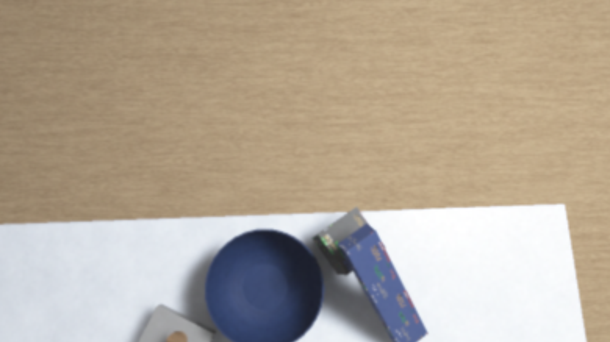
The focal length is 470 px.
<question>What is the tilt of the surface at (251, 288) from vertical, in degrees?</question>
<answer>89 degrees</answer>
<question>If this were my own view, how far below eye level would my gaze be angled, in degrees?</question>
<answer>77 degrees</answer>
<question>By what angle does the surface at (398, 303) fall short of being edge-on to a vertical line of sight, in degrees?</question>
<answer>55 degrees</answer>
